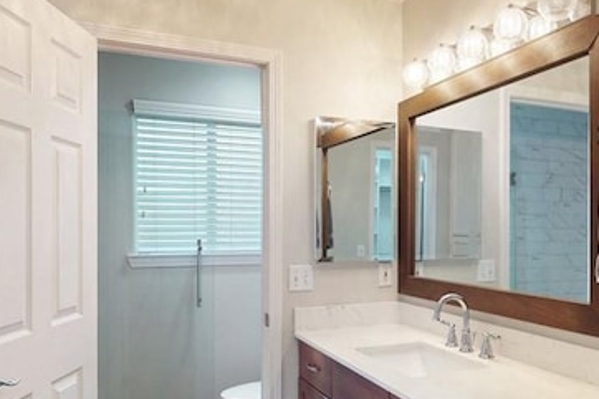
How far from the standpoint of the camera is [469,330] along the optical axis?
1.85 m

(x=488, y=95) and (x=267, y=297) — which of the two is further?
(x=267, y=297)

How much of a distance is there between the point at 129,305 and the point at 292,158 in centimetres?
144

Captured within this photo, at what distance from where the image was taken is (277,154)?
2284 mm

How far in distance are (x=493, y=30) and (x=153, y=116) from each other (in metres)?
2.03

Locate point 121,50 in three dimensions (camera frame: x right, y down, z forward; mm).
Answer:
(-715, -602, 2183)

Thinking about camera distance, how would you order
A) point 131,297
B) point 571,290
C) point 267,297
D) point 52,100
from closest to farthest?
point 571,290 → point 52,100 → point 267,297 → point 131,297

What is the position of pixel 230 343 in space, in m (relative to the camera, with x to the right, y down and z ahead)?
(-0.42, 0.91, 3.20)

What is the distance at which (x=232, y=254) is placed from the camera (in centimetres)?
323

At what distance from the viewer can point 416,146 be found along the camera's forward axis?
93.1 inches

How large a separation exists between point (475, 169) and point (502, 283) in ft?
1.65

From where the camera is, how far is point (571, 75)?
60.4 inches

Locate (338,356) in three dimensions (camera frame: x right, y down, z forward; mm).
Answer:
(145, 574, 1812)

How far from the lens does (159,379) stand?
306 centimetres

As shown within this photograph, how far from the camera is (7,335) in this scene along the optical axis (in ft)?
5.12

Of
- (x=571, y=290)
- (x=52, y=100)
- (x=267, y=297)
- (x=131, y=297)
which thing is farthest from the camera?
(x=131, y=297)

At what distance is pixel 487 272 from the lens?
6.22ft

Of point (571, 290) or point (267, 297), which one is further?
point (267, 297)

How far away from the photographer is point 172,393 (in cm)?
307

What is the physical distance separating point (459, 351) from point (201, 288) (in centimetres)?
179

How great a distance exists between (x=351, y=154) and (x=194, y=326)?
59.5 inches

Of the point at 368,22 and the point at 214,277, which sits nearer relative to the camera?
the point at 368,22

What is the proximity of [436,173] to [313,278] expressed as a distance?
0.74 metres
